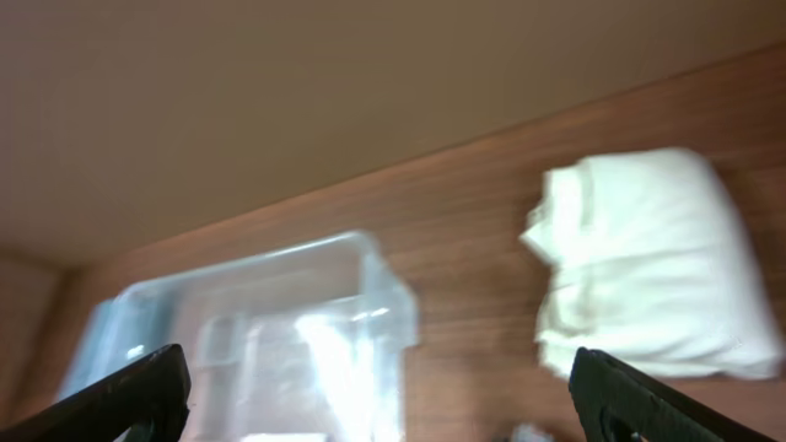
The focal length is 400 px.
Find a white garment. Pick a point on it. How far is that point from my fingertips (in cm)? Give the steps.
Where the fingertips would meet: at (388, 365), depth ≈ 9.5 cm
White garment: at (656, 301), depth ≈ 29.3 cm
Forward = object depth − fingertip depth = 29.3 − 9.5 = 19.8 cm
Right of the fingertips ≈ 19.8 cm
Down from the fingertips ≈ 2.6 cm
Total distance = √(forward² + right² + down²) = √(19.8² + 19.8² + 2.6²) = 28.1 cm
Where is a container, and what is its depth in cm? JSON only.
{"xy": [290, 321], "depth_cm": 53.6}
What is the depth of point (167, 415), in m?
0.08
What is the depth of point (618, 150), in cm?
43.0
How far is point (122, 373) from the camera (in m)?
0.07
